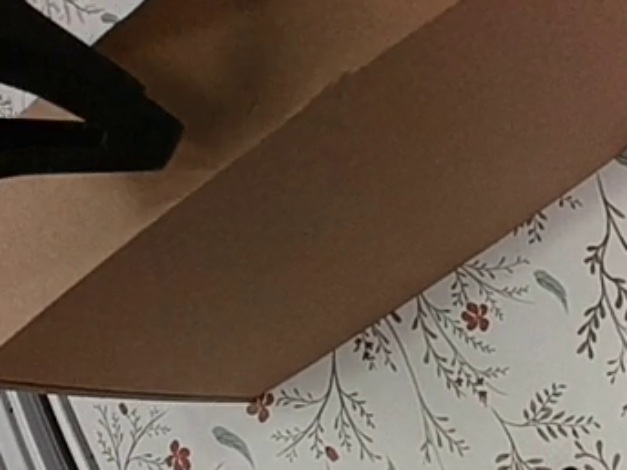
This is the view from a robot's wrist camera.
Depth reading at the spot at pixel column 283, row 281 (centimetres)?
21 centimetres or so.
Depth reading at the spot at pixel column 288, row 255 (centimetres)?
20 centimetres or so.
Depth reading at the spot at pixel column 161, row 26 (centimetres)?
16 centimetres or so.
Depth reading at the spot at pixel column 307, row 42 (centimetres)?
14 centimetres or so.
